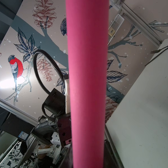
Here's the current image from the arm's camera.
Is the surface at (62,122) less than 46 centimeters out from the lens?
Yep.
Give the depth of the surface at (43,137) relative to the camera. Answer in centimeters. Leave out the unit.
47.2
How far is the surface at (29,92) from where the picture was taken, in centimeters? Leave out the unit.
75.0
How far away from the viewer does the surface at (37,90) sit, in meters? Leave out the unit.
0.752
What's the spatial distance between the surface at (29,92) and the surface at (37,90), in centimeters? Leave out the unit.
7.0
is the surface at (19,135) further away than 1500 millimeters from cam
Nope.
